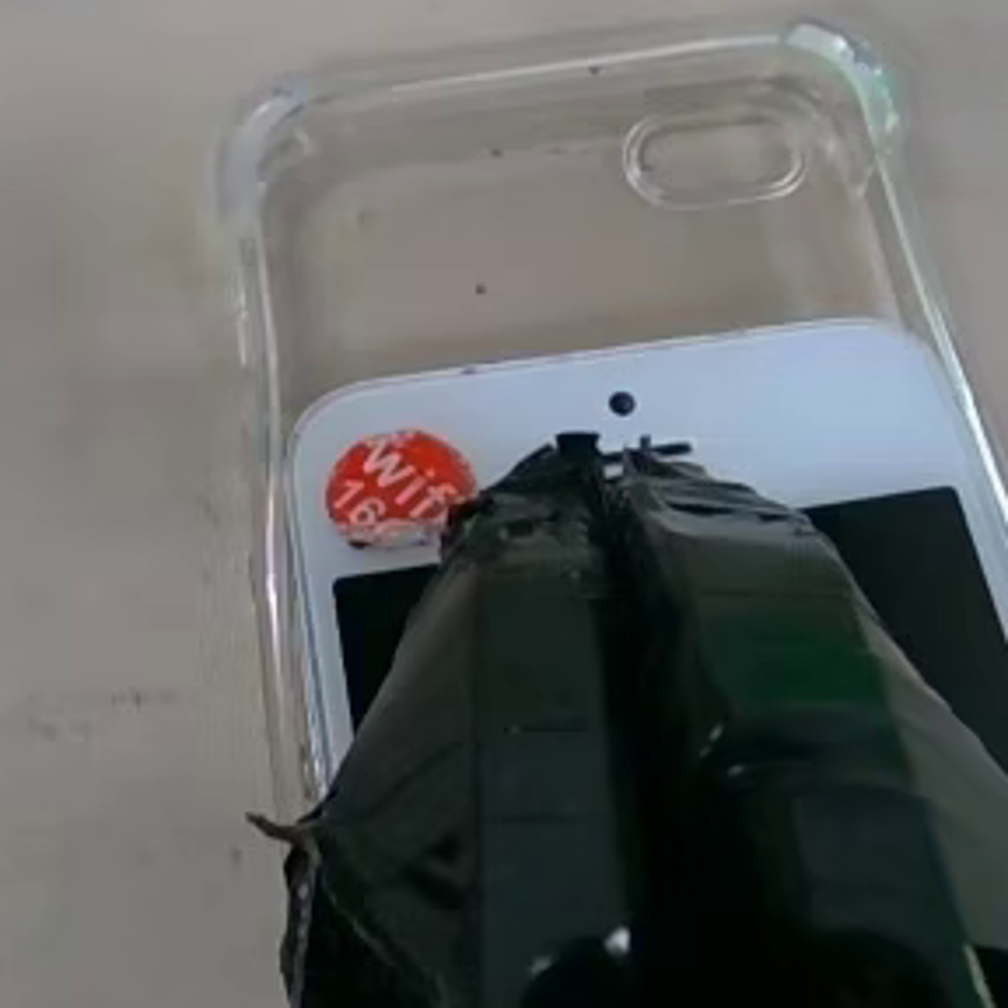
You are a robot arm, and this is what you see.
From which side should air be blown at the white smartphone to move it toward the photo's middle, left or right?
Right
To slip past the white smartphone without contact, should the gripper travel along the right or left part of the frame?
Left
